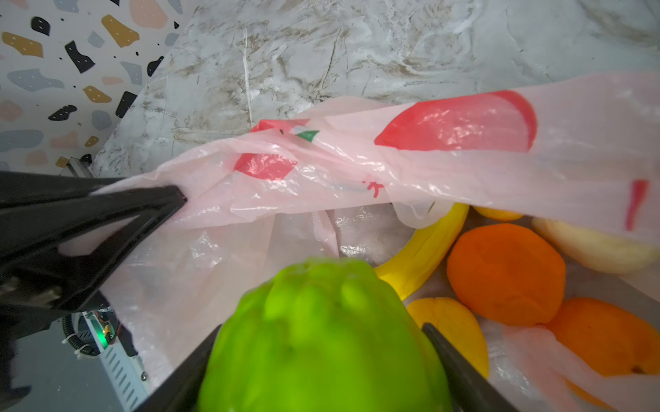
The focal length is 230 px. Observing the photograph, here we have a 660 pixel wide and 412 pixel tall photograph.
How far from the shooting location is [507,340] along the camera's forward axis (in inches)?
7.14

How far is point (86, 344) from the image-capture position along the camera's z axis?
1.097 feet

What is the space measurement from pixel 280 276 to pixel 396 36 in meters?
0.33

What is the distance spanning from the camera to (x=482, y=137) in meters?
0.09

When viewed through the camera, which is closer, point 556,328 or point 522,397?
point 556,328

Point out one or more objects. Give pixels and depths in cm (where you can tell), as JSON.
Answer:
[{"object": "bumpy green fruit", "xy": [321, 342]}, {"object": "yellow banana", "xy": [425, 245], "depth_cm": 19.5}]

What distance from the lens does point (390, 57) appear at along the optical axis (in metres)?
0.29

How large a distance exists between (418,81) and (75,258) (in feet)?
1.07

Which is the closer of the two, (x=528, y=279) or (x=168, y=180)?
(x=168, y=180)

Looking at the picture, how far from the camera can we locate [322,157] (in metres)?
0.11

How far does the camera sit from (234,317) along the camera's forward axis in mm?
70

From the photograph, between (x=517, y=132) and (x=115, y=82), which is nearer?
(x=517, y=132)

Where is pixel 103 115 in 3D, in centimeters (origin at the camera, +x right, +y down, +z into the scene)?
(-45.6, -17.0, 47.6)

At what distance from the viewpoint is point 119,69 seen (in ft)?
1.52

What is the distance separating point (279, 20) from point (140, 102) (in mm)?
303

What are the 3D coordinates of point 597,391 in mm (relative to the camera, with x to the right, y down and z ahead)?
(168, 108, 142)

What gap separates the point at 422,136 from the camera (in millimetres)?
99

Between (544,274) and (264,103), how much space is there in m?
0.35
